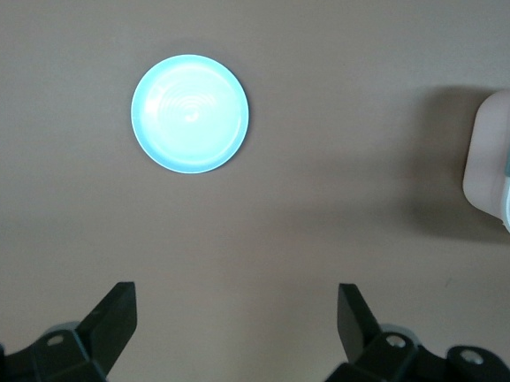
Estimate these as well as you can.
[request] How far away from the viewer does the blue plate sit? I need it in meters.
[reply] 0.552 m
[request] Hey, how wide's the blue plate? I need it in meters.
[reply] 0.185 m
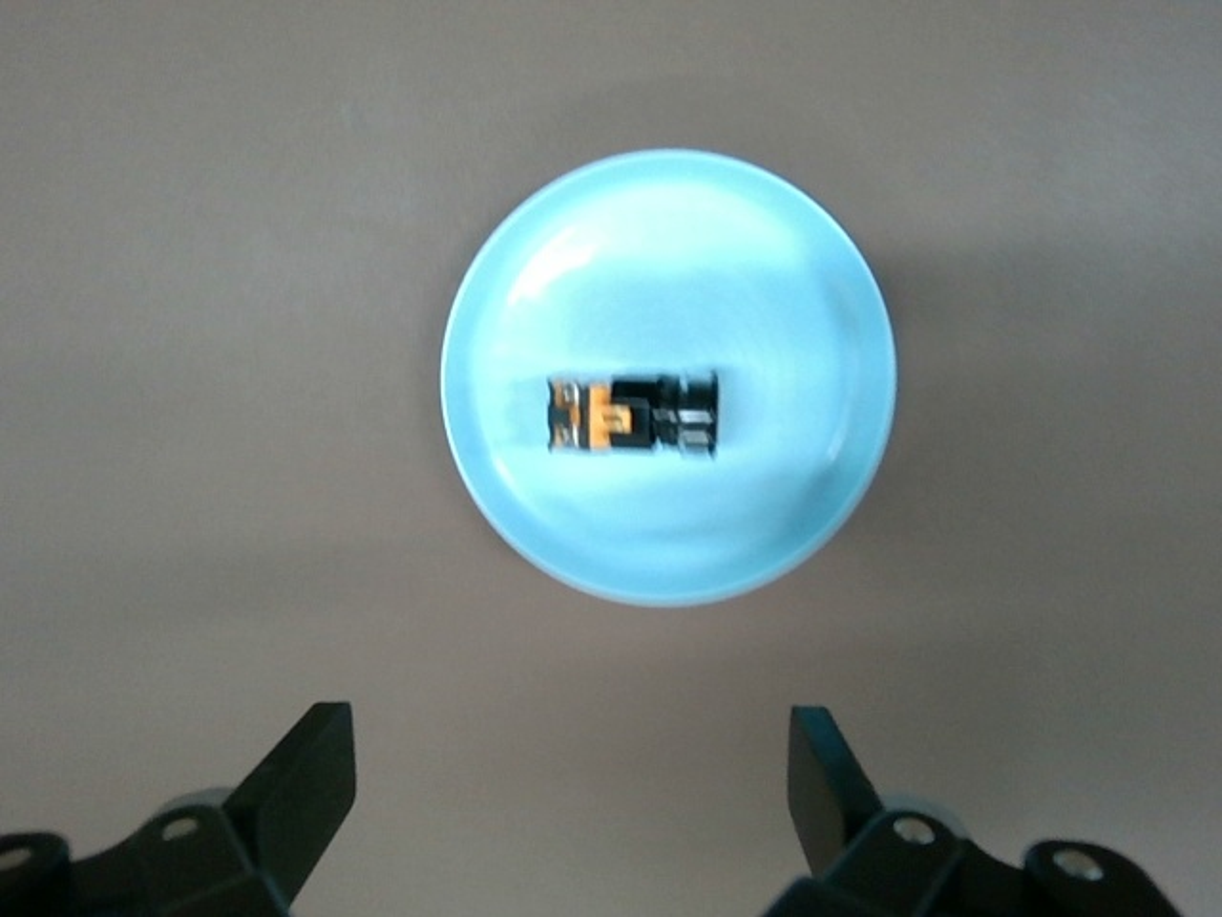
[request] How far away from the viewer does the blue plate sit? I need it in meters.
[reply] 0.303 m
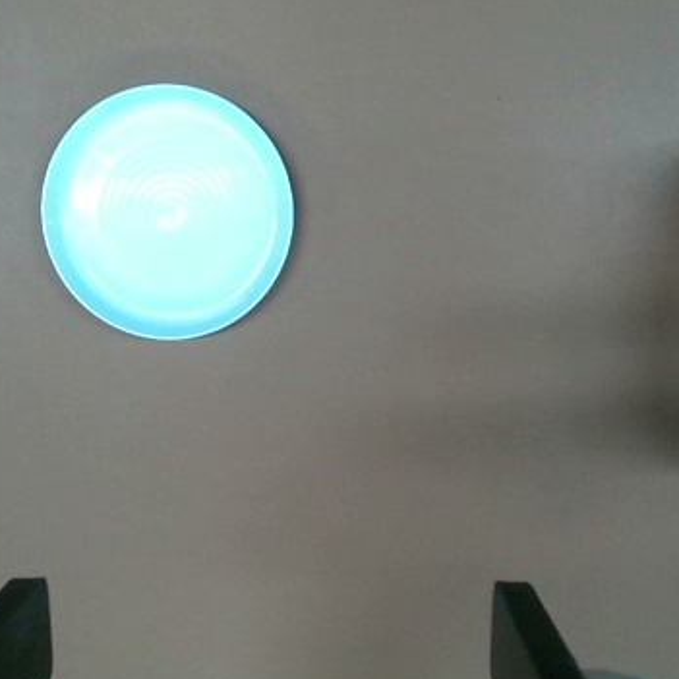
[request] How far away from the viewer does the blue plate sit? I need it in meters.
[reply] 0.563 m
